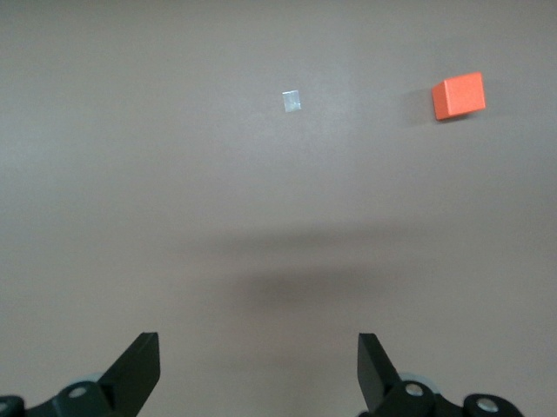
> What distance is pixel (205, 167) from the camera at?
54.0 centimetres.
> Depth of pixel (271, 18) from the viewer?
50.2 centimetres.
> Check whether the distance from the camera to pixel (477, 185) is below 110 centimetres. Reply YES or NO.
YES.
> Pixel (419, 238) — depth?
52.8 centimetres.
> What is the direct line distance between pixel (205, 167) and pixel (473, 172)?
41.5 centimetres.
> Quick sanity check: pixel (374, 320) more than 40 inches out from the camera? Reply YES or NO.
NO.
